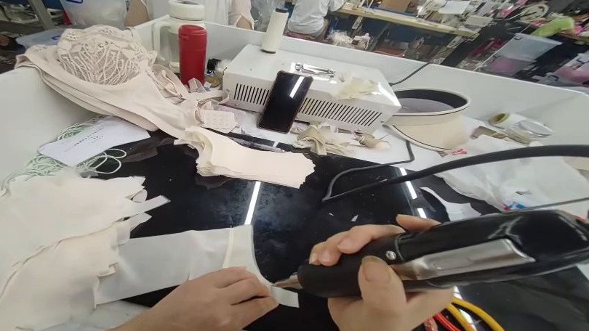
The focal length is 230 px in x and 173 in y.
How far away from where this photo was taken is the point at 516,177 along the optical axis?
0.543 m

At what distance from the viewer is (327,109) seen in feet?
1.878

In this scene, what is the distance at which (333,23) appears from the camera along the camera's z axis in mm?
2813

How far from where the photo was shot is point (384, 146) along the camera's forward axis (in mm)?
616

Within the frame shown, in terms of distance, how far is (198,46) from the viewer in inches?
19.80

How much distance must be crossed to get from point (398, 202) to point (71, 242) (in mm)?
517

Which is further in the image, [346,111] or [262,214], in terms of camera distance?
[346,111]

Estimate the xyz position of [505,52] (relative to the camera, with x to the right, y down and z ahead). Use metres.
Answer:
(3.187, -2.386, 4.840)

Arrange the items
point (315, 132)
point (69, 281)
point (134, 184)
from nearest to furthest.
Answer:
point (69, 281) < point (134, 184) < point (315, 132)

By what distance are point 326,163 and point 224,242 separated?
302 millimetres

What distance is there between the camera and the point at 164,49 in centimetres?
58.8

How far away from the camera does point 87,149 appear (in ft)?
1.005

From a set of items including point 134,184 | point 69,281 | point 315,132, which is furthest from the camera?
point 315,132

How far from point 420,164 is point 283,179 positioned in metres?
0.330

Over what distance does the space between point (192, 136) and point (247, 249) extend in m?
0.278

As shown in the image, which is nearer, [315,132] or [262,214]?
[262,214]

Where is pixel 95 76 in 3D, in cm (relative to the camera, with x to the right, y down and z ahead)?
(-30.3, -18.6, 28.7)

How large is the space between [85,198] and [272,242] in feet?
0.864

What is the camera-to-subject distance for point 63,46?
0.866 ft

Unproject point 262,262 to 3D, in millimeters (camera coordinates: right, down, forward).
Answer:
(-43, 169, 287)

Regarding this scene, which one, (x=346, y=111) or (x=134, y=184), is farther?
(x=346, y=111)

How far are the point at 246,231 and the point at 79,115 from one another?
0.429 metres

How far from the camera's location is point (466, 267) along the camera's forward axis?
0.161 metres
